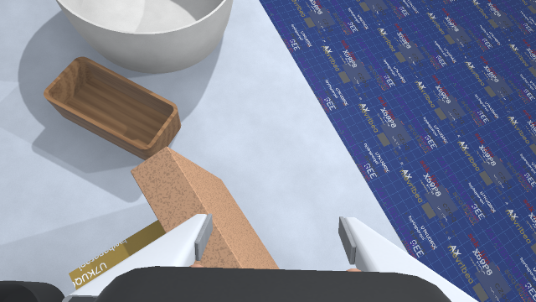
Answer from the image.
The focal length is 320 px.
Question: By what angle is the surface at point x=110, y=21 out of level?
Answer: 0°

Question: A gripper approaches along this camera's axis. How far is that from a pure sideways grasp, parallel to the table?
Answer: 67°

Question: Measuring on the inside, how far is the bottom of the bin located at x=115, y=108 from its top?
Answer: 3 centimeters

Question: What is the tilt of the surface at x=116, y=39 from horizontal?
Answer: 88°

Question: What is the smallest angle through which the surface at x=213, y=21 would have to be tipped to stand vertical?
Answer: 1°

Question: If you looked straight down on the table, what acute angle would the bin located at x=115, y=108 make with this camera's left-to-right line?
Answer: 26°

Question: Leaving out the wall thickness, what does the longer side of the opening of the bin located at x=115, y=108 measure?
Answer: 10 centimeters

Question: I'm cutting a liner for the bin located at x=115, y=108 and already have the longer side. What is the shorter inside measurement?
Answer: 5 centimeters

